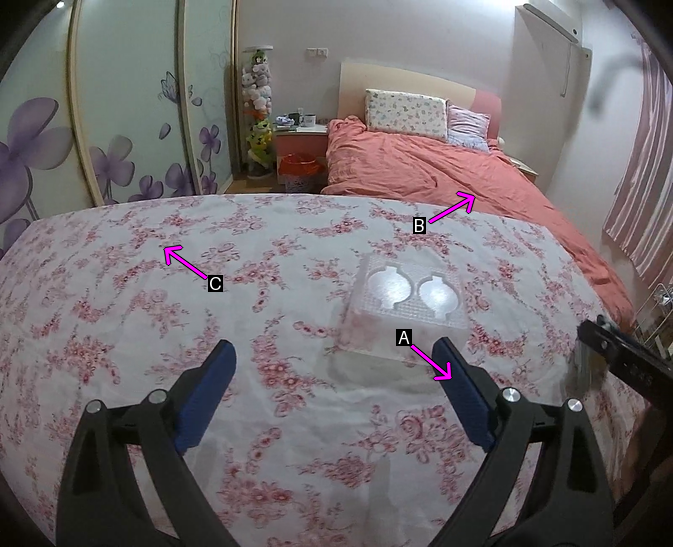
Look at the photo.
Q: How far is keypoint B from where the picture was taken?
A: approx. 100.2 cm
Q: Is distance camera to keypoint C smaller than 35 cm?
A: yes
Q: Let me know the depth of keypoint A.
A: approx. 9.1 cm
